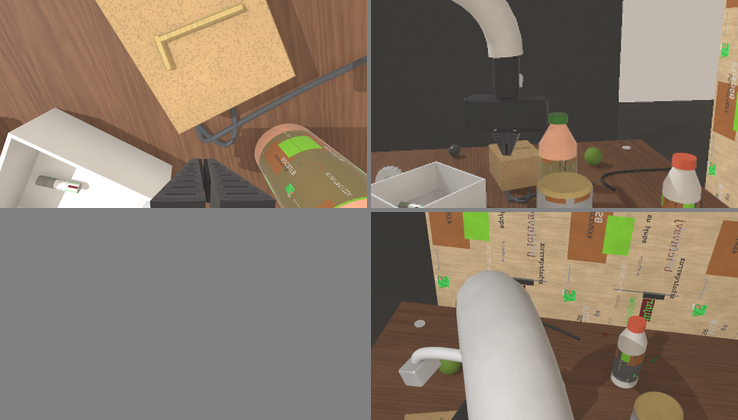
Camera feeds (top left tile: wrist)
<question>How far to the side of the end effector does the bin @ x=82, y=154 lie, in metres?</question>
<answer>Left 0.095 metres.</answer>
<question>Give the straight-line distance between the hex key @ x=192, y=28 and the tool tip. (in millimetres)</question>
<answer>84 millimetres.</answer>
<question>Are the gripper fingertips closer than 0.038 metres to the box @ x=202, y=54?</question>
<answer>No.</answer>
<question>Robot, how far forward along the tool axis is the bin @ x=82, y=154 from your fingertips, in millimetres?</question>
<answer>37 millimetres.</answer>
